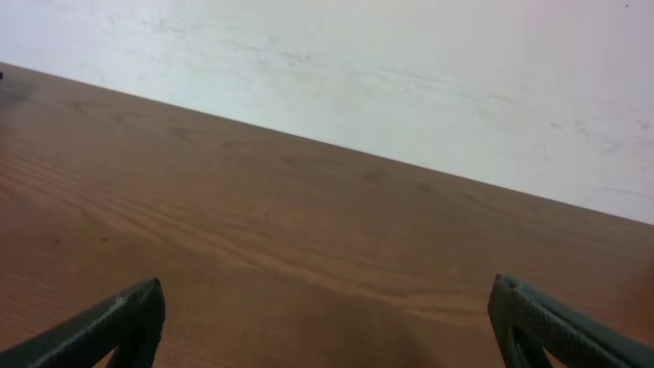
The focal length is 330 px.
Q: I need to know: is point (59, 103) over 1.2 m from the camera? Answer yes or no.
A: No.
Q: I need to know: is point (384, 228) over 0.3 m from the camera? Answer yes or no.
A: Yes.
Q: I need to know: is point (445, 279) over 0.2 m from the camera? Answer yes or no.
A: Yes.
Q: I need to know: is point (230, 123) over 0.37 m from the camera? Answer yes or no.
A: Yes.
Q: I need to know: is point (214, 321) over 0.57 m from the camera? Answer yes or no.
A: No.
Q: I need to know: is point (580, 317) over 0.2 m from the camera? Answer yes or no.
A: No.
